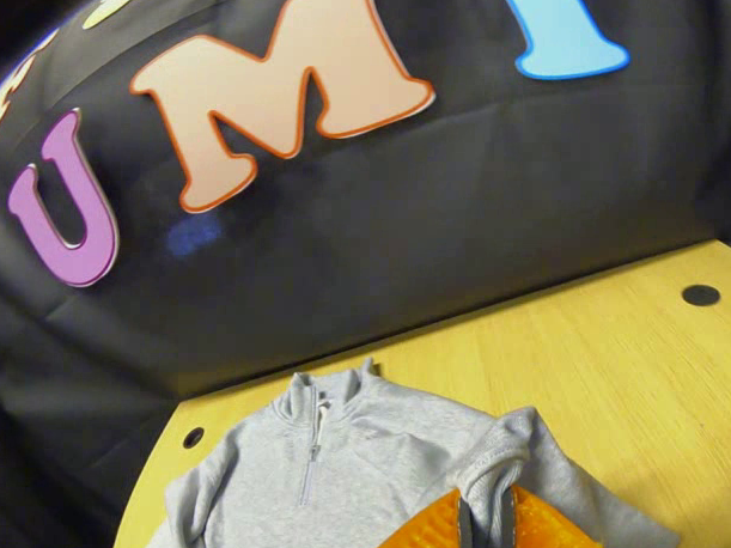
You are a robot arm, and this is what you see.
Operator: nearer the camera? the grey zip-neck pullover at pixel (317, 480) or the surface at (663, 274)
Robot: the grey zip-neck pullover at pixel (317, 480)
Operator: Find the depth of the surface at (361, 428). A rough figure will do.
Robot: ~17 in
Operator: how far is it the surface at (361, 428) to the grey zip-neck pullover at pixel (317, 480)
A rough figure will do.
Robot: ~4 in
